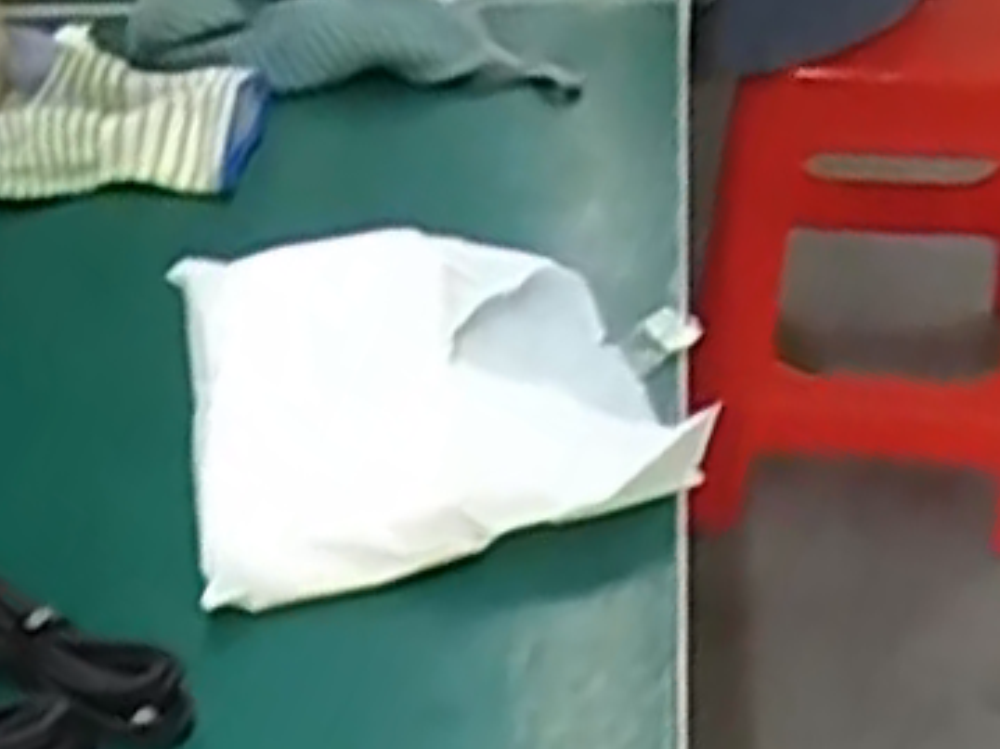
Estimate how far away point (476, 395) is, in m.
0.586
